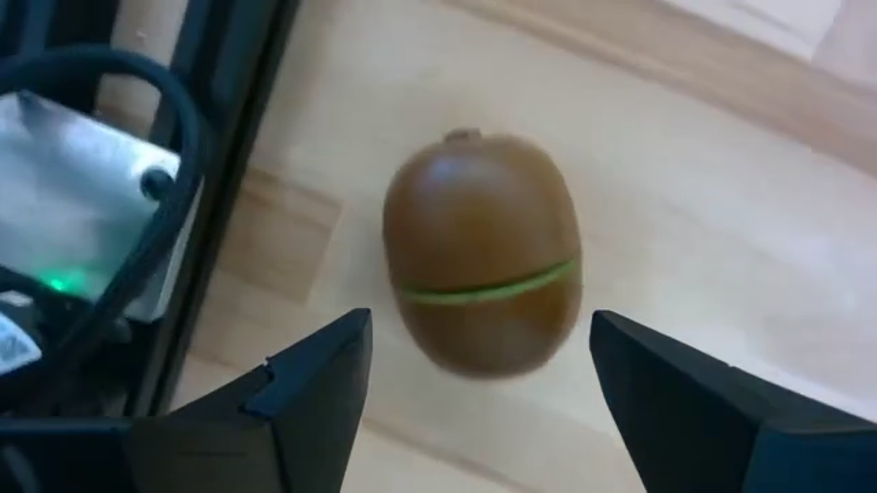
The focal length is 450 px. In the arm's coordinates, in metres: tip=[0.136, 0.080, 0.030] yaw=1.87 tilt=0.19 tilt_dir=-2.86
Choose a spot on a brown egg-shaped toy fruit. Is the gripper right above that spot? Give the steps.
Brown egg-shaped toy fruit: pixel (483, 247)
Where the gripper would land: (478, 311)
Gap right in the image ≈ 0.001 m
Gap up in the image ≈ 0.018 m
Image right, in the arm's axes = (cos(yaw), sin(yaw)) = (cos(1.87), sin(1.87)) = (-0.295, 0.956)
Image up, in the arm's axes = (-sin(yaw), cos(yaw)) = (-0.956, -0.295)
Move = gap right × image right + gap up × image up = 0.001 × (-0.295, 0.956) + 0.018 × (-0.956, -0.295) = (-0.018, -0.004) m
New position = tip + move = (0.136, 0.080) + (-0.018, -0.004) = (0.118, 0.076) m
Length of the move = √((-0.018)² + (-0.004)²) = 0.018 m
Lined up (within 0.02 m)? 0.018 < 0.02, so yes
